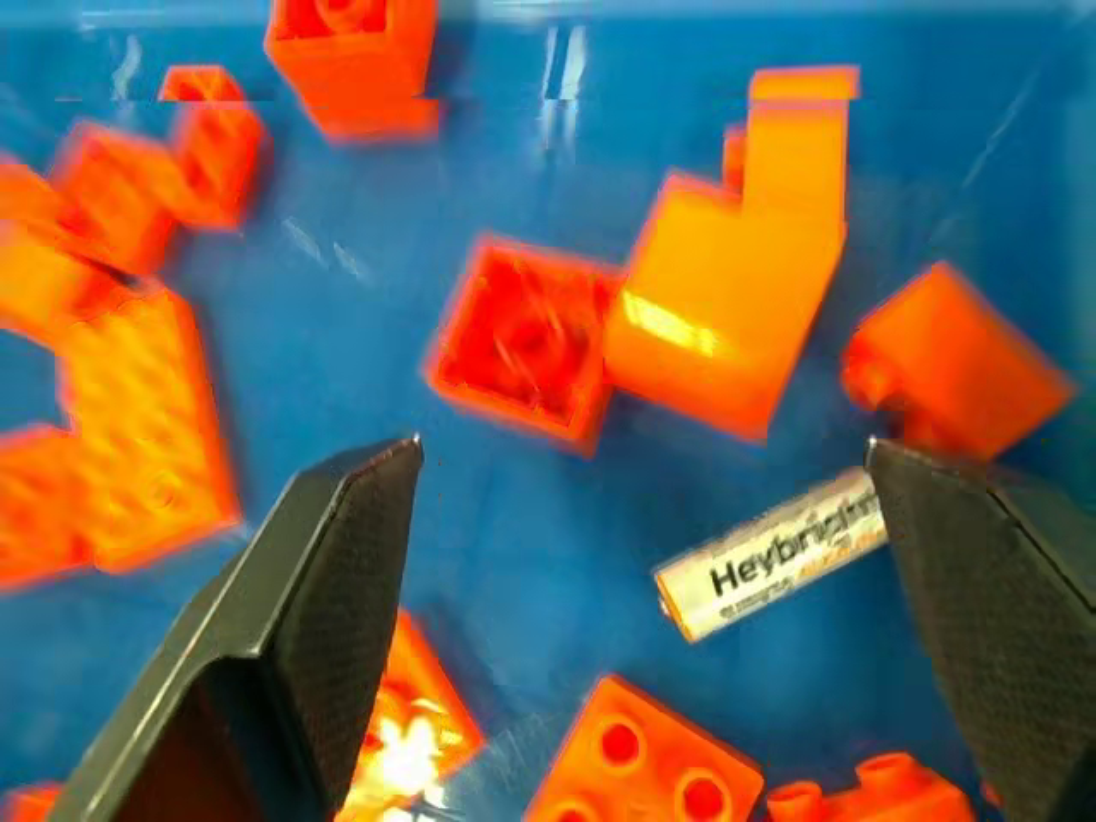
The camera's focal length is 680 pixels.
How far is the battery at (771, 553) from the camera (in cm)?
11.2
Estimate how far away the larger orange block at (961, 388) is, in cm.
10.4
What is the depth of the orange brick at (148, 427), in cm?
15.7
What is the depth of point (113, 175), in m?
0.179
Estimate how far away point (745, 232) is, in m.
0.113
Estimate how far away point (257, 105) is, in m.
0.186
